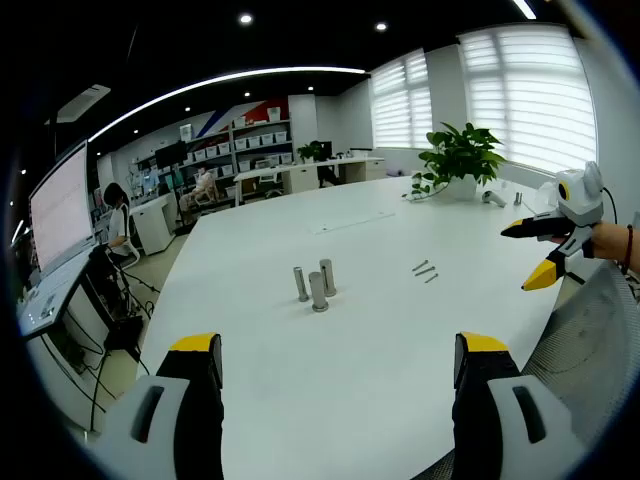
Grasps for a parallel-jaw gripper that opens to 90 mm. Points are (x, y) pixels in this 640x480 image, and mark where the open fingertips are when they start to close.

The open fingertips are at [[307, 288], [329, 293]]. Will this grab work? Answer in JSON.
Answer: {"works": true}

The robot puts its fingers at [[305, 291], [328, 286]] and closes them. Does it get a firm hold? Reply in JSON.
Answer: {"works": true}

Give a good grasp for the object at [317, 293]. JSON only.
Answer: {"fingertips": [[304, 293], [330, 289]]}

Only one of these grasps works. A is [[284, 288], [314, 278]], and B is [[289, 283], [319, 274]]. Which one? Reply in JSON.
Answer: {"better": "A", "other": "blocked"}

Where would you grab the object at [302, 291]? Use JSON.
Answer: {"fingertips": [[291, 291], [308, 277]]}

